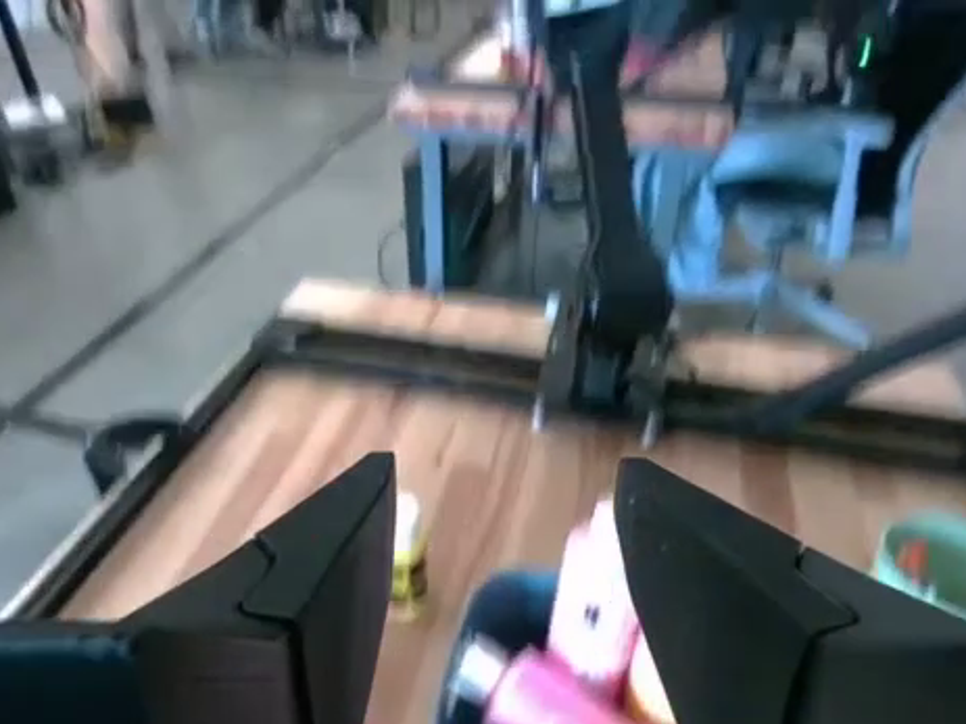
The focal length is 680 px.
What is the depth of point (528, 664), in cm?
38.4
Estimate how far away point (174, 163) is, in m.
3.602
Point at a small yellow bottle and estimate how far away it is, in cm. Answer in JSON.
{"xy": [409, 541], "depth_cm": 45.3}
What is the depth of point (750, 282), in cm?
221.0
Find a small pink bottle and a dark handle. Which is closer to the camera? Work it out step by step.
Small pink bottle: at (543, 716), depth ~ 36.4 cm
Dark handle: at (126, 437), depth ~ 61.2 cm
Compare the depths: 36.4 < 61.2
Closer to the camera: small pink bottle
